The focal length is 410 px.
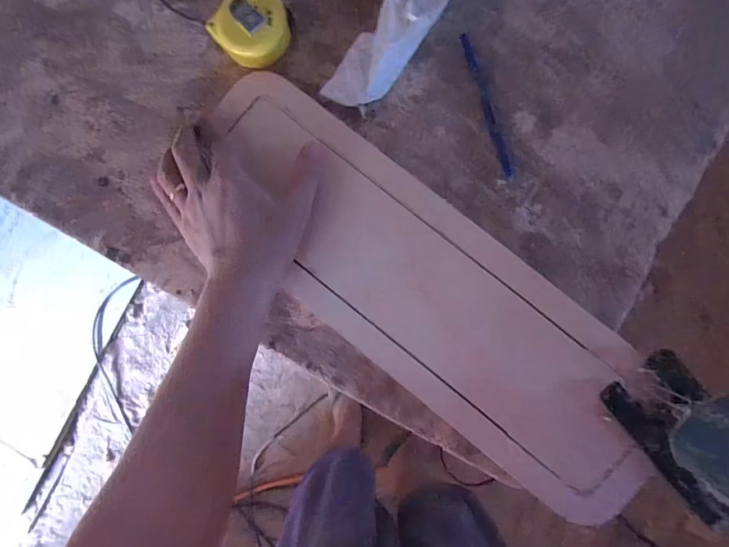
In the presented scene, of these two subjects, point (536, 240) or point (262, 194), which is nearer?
point (262, 194)

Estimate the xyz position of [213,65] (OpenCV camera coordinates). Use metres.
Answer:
(-0.146, -0.200, 0.392)

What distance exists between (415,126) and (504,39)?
11.2 cm

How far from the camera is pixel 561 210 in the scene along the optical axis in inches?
15.01

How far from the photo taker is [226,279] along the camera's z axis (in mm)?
327

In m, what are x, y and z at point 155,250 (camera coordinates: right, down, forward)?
(-0.204, -0.023, 0.394)

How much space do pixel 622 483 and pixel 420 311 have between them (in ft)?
0.709

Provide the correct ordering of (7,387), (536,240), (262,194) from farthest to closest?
(7,387), (536,240), (262,194)

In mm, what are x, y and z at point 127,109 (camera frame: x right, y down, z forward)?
(-234, -161, 397)

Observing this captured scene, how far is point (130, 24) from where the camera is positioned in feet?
1.325

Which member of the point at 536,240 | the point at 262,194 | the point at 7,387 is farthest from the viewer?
the point at 7,387

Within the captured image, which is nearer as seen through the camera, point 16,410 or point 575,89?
point 575,89

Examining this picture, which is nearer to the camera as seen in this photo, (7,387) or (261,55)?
(261,55)

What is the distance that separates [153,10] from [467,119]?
328mm

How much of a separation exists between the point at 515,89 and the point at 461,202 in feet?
0.375

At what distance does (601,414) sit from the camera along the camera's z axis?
360 mm

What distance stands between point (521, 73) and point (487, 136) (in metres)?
0.066

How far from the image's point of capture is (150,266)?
395mm

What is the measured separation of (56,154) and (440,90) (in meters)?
0.377

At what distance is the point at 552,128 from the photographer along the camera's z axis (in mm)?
385

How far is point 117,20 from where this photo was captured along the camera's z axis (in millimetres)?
405

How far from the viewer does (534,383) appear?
36.7 cm

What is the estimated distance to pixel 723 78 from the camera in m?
0.371
